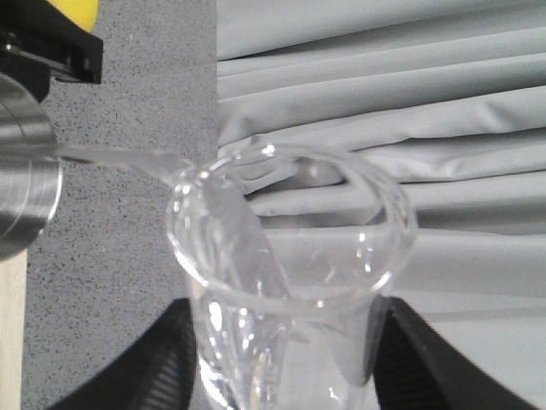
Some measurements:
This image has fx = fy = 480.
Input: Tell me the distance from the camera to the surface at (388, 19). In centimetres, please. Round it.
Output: 60 cm.
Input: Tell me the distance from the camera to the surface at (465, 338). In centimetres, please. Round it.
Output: 58 cm.
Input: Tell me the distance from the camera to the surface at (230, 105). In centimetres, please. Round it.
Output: 64 cm.
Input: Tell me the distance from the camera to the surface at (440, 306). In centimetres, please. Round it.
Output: 59 cm.
